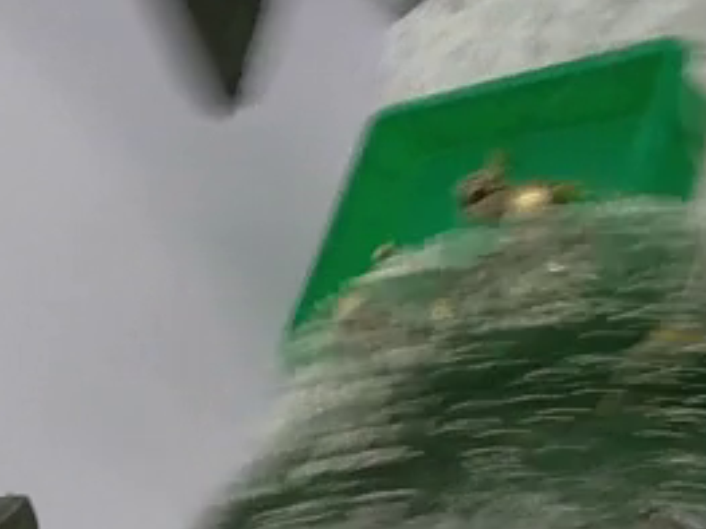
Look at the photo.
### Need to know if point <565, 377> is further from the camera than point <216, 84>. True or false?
False.

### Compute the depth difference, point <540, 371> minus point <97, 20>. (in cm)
Estimated -74.2 centimetres.

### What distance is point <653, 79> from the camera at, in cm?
Approximately 68.6 centimetres.

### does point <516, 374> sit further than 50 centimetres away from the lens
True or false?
False.

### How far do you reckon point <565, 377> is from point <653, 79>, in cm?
Roughly 50.2 centimetres in a straight line.

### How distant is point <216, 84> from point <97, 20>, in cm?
~71.1 centimetres

